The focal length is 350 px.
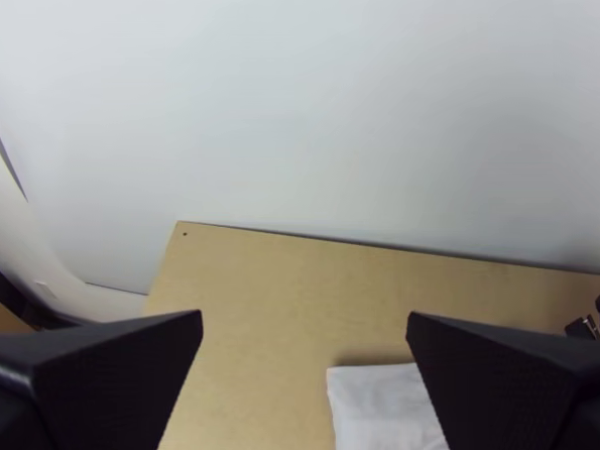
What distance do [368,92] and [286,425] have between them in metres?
0.43

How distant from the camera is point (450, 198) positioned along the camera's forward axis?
1.672 ft

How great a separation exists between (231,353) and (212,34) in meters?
0.41

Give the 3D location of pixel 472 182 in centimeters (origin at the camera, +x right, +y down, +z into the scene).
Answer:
(25.9, -6.5, 47.8)

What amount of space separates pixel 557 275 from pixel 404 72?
1.759 feet

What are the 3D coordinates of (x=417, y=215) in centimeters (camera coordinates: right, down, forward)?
(19.1, -1.6, 54.5)

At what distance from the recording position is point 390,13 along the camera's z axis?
305 millimetres

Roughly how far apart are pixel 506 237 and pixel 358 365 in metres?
0.36

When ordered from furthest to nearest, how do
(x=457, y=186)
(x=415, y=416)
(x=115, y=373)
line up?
(x=457, y=186) > (x=415, y=416) > (x=115, y=373)

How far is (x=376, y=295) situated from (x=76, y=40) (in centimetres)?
57.2

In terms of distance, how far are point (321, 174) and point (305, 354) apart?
0.26m

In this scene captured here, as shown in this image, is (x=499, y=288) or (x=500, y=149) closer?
(x=500, y=149)

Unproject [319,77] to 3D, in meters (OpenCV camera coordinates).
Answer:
(0.022, -0.171, 0.378)

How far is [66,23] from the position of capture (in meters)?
0.31

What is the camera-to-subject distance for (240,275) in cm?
53.7

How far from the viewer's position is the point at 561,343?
0.05 meters

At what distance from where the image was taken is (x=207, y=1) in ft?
1.01

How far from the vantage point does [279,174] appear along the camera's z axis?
0.50 metres

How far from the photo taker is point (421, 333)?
98mm

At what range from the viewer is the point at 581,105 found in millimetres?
337

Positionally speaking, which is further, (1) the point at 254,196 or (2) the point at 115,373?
(1) the point at 254,196

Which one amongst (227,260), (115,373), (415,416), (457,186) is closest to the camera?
(115,373)

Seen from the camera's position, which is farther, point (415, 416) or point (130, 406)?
point (415, 416)
